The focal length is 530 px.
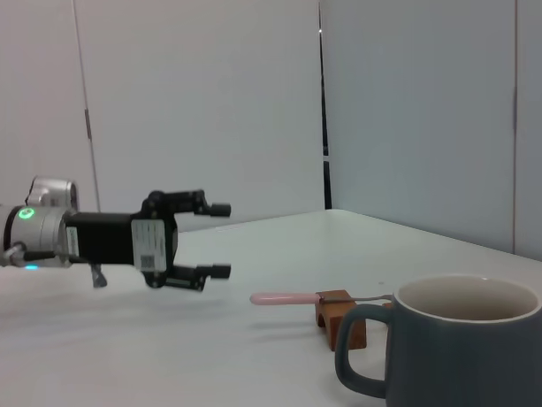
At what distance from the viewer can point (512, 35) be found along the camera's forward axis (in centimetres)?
63.3

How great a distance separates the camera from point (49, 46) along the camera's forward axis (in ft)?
2.539

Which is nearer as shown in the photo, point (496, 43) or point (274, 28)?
point (496, 43)

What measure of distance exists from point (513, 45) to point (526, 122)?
0.092m

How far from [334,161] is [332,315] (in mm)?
587

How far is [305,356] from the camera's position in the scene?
1.430 feet

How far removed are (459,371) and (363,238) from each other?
0.527 meters

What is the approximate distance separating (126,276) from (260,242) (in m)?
0.207

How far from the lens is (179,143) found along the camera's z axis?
871 millimetres

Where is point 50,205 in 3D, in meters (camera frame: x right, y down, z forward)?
(-0.216, 0.002, 0.533)

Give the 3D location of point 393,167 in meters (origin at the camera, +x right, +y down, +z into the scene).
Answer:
(0.196, -0.057, 0.850)

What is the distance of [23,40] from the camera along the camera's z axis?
0.760m

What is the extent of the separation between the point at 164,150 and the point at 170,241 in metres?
0.388

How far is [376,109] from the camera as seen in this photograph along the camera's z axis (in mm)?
866

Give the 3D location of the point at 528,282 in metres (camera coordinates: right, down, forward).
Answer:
(0.273, 0.084, 0.570)

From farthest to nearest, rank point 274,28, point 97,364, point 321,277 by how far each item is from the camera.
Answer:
point 274,28, point 321,277, point 97,364

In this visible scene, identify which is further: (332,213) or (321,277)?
(332,213)

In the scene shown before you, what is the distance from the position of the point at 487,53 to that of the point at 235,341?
47.2 centimetres

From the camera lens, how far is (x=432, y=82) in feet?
2.468

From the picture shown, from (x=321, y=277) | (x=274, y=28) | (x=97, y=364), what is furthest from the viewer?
(x=274, y=28)

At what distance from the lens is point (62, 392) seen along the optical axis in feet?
1.323

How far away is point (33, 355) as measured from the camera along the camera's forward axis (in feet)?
1.535
